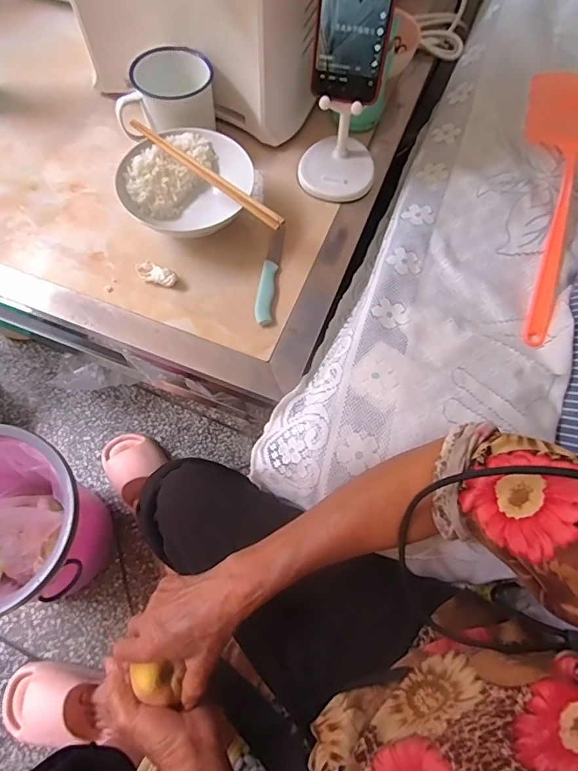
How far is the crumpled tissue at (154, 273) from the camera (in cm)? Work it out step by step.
Opposite edges: (135, 266), (177, 283)
Real span across the line of sight ≈ 5.2 cm
Span in the image = √((177 - 135)² + (283 - 266)²) = 45 px
Focal length ≈ 450 px
Depth = focal length × real span / span in the image = 450 × 5.2 / 45 = 52.0 cm
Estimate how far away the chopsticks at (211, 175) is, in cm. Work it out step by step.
Opposite edges: (132, 120), (281, 226)
Real span across the line of sight ≈ 20.5 cm
Span in the image = √((281 - 132)² + (226 - 120)²) = 183 px
Depth = focal length × real span / span in the image = 450 × 20.5 / 183 = 50.4 cm
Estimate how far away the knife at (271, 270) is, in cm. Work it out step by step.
Opposite edges: (274, 231), (262, 327)
Real span across the line of sight ≈ 11.5 cm
Span in the image = √((274 - 262)² + (327 - 231)²) = 97 px
Depth = focal length × real span / span in the image = 450 × 11.5 / 97 = 53.4 cm
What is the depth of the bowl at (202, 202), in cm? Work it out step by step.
Opposite edges: (114, 183), (256, 183)
Real span across the line of sight ≈ 16.9 cm
Span in the image = 256 - 114 = 142 px
Depth = focal length × real span / span in the image = 450 × 16.9 / 142 = 53.6 cm
